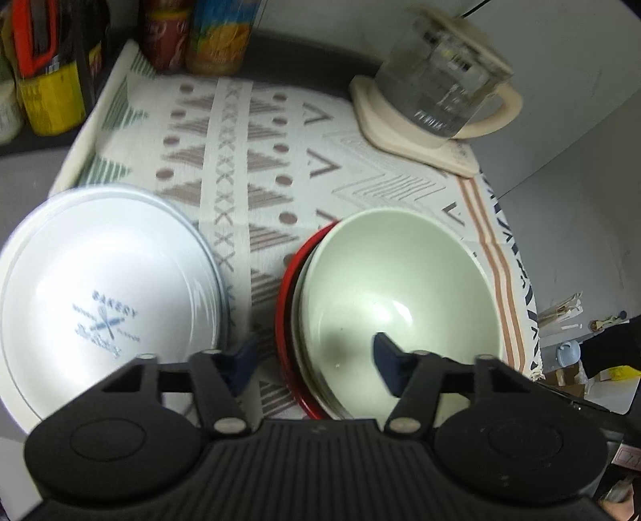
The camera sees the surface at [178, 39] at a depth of 0.26 m.
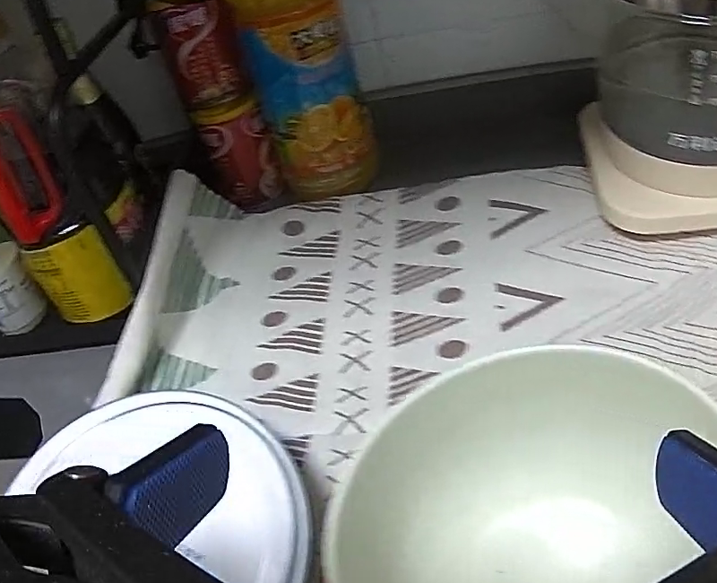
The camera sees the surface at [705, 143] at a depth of 0.37 m.
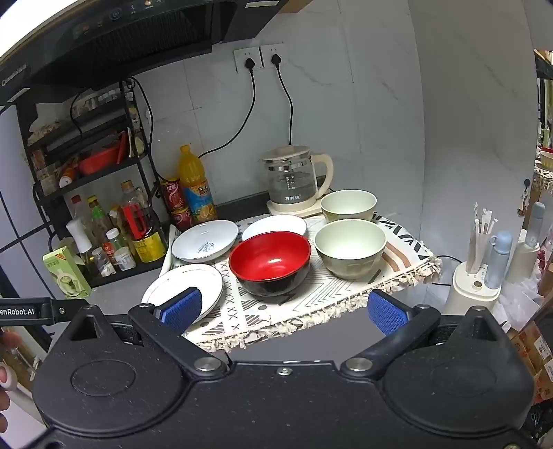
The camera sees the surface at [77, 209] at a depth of 0.65 m.
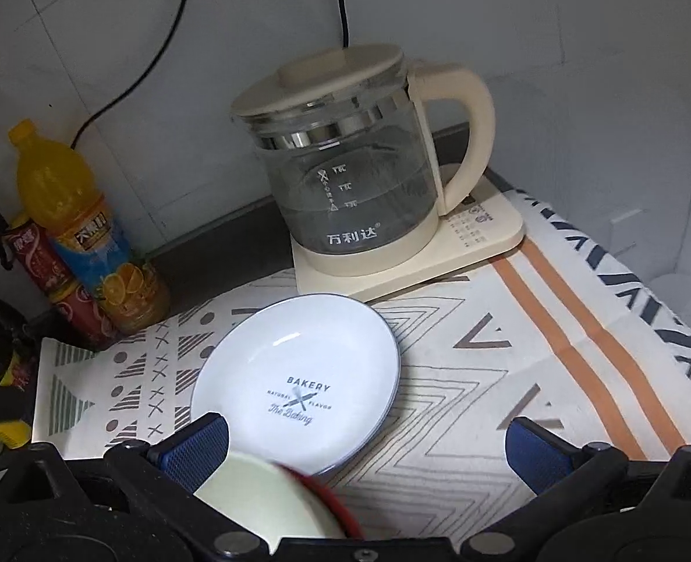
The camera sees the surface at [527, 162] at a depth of 0.58 m.
